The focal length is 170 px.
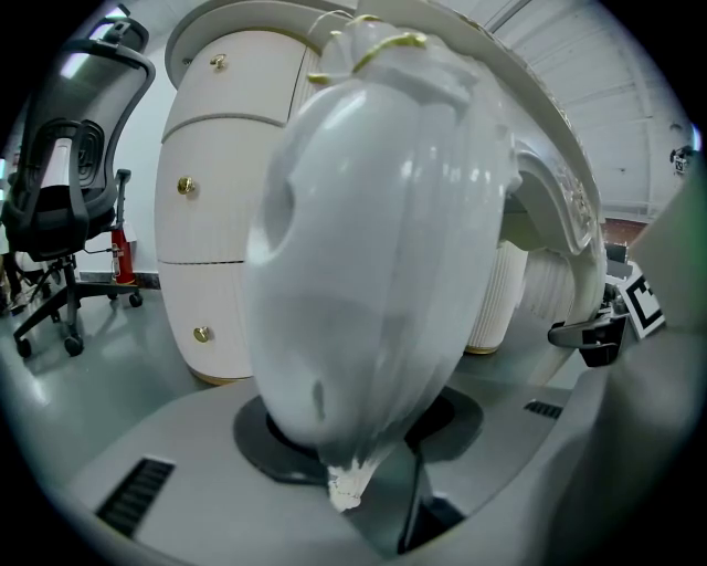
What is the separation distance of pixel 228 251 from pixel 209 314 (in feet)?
0.380

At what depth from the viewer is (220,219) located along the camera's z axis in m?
0.205

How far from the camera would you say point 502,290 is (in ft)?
1.175

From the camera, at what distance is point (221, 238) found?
21.3 centimetres

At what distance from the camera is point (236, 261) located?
0.768 feet

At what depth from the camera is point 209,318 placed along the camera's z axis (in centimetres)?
23.2

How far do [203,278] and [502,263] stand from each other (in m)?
0.621

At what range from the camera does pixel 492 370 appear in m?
0.366

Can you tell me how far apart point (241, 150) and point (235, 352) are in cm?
35.0

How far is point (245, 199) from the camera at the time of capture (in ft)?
0.706

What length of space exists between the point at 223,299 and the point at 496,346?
741mm

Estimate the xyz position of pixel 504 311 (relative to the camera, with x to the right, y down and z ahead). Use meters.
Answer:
(0.433, 0.088, 0.381)

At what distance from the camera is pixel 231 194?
0.202m

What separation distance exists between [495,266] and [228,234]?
1.848 ft

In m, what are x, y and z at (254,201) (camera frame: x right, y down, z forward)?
(-0.155, -0.123, 0.223)

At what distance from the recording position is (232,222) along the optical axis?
8.46 inches

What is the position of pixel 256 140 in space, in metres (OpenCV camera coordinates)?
(-0.152, -0.219, 0.193)
